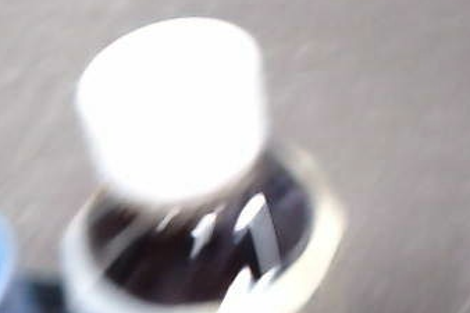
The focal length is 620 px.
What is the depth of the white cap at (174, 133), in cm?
11.7
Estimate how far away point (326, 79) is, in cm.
43.3
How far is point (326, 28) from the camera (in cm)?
47.2
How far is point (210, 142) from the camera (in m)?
0.11
